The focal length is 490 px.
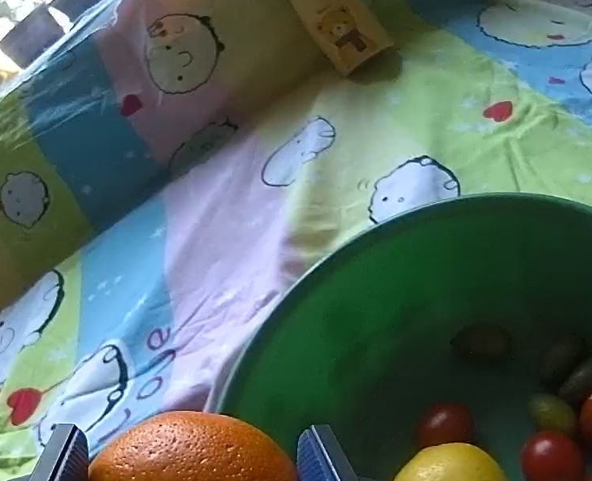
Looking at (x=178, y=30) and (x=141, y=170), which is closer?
(x=178, y=30)

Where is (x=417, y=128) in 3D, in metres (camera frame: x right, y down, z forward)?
(0.099, -0.089, 0.378)

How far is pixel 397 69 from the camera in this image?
45.7 cm

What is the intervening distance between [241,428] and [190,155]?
0.465 metres

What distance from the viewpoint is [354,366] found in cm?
24.8

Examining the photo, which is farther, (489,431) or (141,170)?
(141,170)

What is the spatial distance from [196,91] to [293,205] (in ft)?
0.770

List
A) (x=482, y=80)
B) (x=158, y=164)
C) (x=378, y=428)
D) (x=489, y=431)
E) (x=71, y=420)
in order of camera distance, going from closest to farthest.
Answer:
1. (x=489, y=431)
2. (x=378, y=428)
3. (x=71, y=420)
4. (x=482, y=80)
5. (x=158, y=164)

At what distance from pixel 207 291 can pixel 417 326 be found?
17.8 cm

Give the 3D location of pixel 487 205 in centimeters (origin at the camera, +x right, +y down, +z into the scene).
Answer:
(8.6, -1.7, 20.7)

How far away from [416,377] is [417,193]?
133 mm

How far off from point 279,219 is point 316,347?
0.522 feet

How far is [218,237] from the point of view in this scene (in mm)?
406

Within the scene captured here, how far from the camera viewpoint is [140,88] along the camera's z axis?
0.521m

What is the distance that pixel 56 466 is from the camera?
0.086 meters

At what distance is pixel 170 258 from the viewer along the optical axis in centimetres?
40.8

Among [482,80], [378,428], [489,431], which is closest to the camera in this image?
[489,431]

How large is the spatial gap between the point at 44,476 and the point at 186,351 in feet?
0.832

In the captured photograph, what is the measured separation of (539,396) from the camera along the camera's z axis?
0.197 meters

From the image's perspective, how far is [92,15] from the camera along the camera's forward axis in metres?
0.592

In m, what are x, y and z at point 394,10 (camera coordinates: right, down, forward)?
(0.123, -0.264, 0.517)

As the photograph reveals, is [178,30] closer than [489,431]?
No

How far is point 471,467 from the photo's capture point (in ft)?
0.512
